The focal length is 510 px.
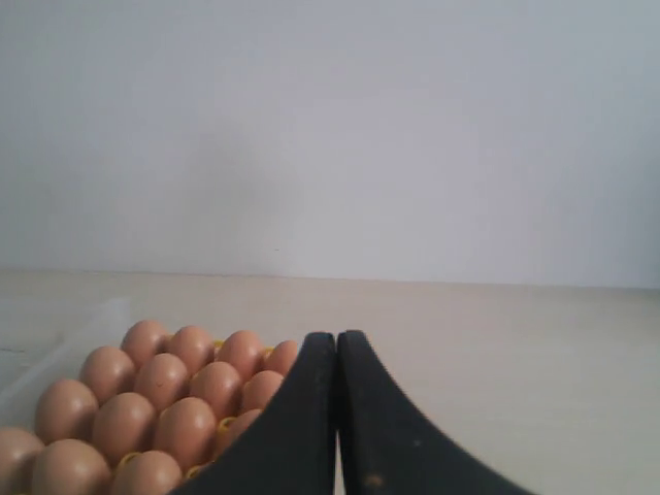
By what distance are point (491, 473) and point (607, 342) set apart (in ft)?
1.951

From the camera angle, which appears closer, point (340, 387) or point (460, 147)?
point (340, 387)

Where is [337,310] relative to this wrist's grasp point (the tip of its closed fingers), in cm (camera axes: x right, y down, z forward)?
(1.0, 7.1, 51.7)

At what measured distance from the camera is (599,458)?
40.9 centimetres

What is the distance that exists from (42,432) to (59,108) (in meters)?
0.465

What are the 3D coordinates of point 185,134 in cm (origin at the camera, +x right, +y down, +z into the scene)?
(-19.0, -12.3, 67.4)

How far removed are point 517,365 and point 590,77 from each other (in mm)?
349

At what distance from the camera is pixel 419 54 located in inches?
24.15

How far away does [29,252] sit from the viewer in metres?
0.756

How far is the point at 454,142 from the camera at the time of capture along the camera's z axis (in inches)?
25.49

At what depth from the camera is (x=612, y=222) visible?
0.668 metres

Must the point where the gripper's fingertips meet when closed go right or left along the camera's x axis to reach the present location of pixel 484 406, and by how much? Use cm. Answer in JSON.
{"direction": "right", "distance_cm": 14.0}

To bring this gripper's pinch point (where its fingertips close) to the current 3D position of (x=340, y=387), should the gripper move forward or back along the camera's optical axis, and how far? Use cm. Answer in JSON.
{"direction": "back", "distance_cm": 2.3}

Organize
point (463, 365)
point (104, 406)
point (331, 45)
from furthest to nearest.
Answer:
point (331, 45) → point (463, 365) → point (104, 406)

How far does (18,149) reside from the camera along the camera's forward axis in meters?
0.702

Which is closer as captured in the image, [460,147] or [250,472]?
[250,472]

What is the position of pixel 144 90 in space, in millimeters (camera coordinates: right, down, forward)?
(-236, -177, 658)

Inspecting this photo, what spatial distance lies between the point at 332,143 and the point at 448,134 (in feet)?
0.483

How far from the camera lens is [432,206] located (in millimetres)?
680

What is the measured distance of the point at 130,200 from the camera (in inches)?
28.13

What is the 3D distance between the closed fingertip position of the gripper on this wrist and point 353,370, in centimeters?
2.6

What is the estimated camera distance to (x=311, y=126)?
2.150ft

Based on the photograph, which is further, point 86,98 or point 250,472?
point 86,98

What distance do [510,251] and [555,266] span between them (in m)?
0.064

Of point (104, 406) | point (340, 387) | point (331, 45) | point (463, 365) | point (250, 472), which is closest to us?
point (250, 472)

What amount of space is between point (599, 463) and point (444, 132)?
39.5cm

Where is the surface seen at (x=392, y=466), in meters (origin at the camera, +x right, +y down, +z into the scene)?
(0.008, 0.031, 0.066)
